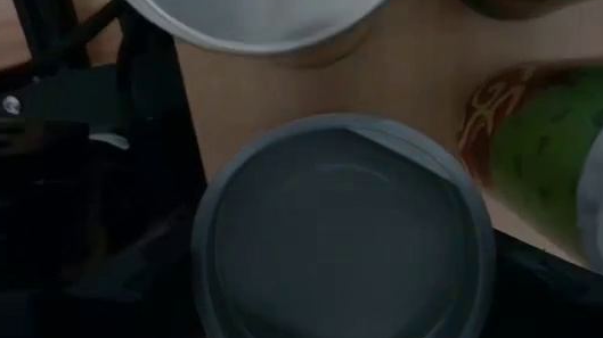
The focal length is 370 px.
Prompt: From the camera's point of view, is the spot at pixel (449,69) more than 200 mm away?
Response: no

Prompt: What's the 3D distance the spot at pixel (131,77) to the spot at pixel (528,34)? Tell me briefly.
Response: Best guess: 182 mm.

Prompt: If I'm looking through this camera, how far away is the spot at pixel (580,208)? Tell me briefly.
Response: 83 mm, roughly.

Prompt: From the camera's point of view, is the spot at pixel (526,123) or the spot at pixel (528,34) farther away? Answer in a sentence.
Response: It's the spot at pixel (528,34).

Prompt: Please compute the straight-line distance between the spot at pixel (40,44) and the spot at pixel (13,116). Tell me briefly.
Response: Close to 44 mm.

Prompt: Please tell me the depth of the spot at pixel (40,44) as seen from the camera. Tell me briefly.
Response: Around 199 mm.

